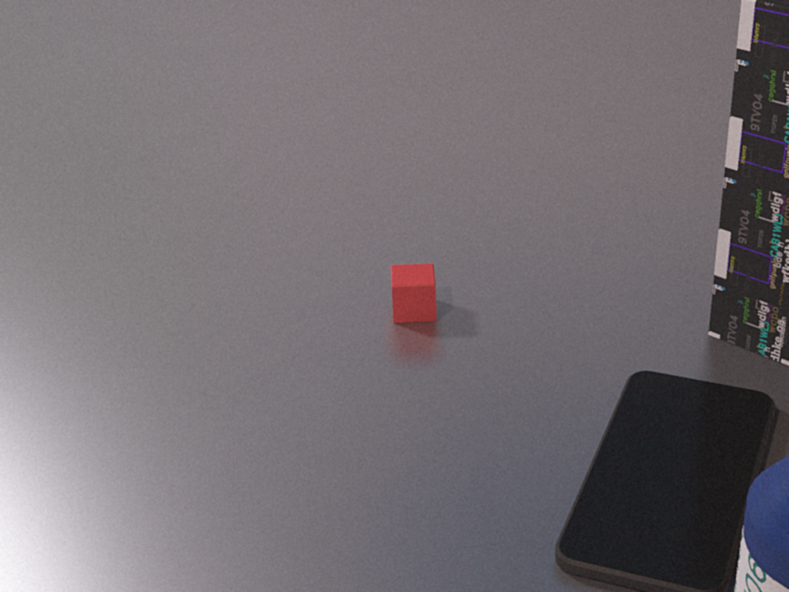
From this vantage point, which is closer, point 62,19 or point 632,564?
point 632,564

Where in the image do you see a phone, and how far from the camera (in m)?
(668, 486), 0.618 m

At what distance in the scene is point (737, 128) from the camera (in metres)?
0.672

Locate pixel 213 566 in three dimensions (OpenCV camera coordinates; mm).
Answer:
(-80, 120, 596)

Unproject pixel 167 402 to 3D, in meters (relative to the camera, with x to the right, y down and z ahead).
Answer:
(-0.119, 0.056, 0.704)

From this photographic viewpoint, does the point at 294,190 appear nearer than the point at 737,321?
No

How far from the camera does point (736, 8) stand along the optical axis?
3.879ft

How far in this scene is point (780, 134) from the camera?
656 mm

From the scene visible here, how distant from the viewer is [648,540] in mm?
588

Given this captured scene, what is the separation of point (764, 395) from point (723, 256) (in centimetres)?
7.9

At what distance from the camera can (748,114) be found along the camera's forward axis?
66.4 cm

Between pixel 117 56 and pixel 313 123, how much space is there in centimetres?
23.3

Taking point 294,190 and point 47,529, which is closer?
point 47,529

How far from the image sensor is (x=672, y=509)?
1.984 feet

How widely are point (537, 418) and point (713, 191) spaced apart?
0.917ft

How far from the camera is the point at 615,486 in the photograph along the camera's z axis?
0.620 meters

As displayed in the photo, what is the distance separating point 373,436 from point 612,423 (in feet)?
0.389

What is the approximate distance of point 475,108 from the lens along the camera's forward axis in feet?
3.333
